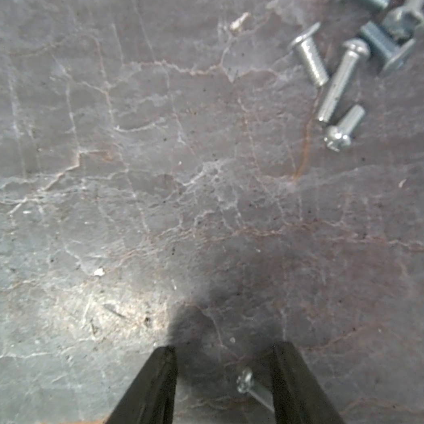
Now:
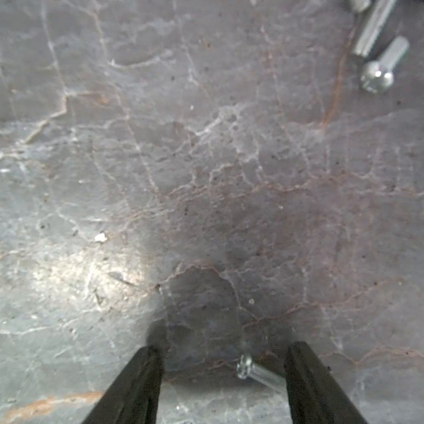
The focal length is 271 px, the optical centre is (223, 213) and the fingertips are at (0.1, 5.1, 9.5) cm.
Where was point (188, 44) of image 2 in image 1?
[178, 113]
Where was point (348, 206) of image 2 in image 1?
[322, 251]
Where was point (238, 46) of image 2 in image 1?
[219, 114]
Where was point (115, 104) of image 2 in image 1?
[118, 160]
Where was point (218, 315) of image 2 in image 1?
[201, 352]
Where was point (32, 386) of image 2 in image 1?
[29, 410]
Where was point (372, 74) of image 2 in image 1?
[333, 136]
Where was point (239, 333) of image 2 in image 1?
[220, 371]
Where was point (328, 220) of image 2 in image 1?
[304, 264]
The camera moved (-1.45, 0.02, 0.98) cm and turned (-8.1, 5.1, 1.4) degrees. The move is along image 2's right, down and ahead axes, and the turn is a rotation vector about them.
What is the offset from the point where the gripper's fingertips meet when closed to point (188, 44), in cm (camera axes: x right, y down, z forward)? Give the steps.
Same point in image 1: (178, 113)
Lens distortion: small
With the camera's turn undone = (178, 113) rotated by (8.1, -5.1, -1.4) degrees = (146, 66)
Parallax in x = 146 − 188 = -42 px
Pixels from centre = 146 − 223 = -77 px
Depth = (focal length × move right − pixels from centre × move ahead) / parallax = (271 × (-1.45) − (-77) × 0.98) / (-42) = (-392.95 − (-75.46)) / (-42) = -317.49 / (-42) = 7.6 cm
Right of the camera ≈ -1.0 cm
Down from the camera ≈ -4.4 cm
From the fingertips = (right, down, depth) − fingertips = (-1.0, -4.4, 7.6) − (0.1, 5.1, 9.5) = (-1.1, -9.5, -1.9) cm
Between the fingers? no
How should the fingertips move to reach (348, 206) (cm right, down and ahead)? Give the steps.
Same point in image 1: (322, 251)
Lens distortion: small
With the camera's turn undone = (322, 251) rotated by (8.1, -5.1, -1.4) degrees = (295, 210)
Parallax in x = 295 − 348 = -53 px
Pixels from centre = 295 − 223 = 72 px
Depth = (focal length × move right − pixels from centre × move ahead) / parallax = (271 × (-1.45) − 72 × 0.98) / (-53) = (-392.95 − 70.56) / (-53) = -463.51 / (-53) = 8.7 cm
Right of the camera = (x − centre x) × depth / focal length = (348 − 223) × 8.7 / 271 = 4.0 cm
Down from the camera = (y − centre y) × depth / focal length = (206 − 213) × 8.7 / 271 = -0.2 cm
From the fingertips = (right, down, depth) − fingertips = (4.0, -0.2, 8.7) − (0.1, 5.1, 9.5) = (3.9, -5.3, -0.8) cm
Between the fingers? no
